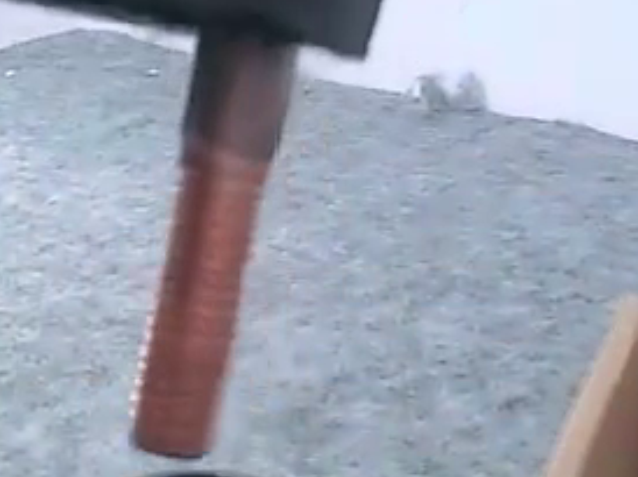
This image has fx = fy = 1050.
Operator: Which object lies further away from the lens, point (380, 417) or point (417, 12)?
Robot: Point (417, 12) sits farther back.
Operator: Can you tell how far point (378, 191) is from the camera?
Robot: 395mm.
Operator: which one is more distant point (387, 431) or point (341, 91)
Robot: That would be point (341, 91).
